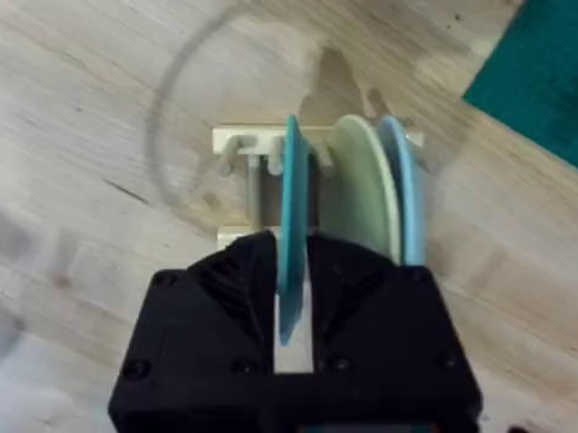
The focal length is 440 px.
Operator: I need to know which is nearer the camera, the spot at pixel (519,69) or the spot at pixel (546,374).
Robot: The spot at pixel (519,69)
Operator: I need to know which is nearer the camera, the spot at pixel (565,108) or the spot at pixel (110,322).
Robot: The spot at pixel (565,108)
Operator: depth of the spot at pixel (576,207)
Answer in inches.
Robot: Around 11.6 inches
